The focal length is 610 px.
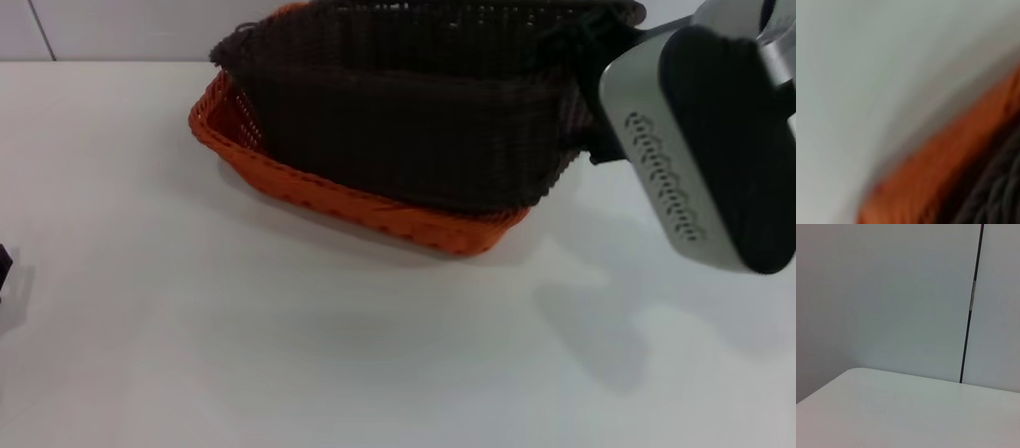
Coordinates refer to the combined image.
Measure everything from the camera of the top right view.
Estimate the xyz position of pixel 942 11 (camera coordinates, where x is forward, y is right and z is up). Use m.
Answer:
(0.360, 0.020, 0.060)

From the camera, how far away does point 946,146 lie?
0.300 m

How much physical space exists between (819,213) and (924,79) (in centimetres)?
9.6

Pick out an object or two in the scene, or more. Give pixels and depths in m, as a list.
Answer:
- orange wall (948,176): 0.286 m

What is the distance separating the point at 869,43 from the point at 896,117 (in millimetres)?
44

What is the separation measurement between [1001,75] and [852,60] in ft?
0.376

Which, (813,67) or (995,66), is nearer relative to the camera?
(813,67)

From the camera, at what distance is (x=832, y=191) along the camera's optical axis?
0.324 meters

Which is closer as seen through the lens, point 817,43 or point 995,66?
point 817,43

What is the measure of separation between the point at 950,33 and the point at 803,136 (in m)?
0.111

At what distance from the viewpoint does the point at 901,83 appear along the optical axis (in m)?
0.346

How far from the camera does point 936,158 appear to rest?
0.977 ft

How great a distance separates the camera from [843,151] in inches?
12.85

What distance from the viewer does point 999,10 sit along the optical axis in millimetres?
390

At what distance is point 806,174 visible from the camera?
0.314 meters

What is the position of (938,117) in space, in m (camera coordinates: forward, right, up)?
(0.365, 0.018, -0.004)

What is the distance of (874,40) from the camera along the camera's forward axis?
333 mm
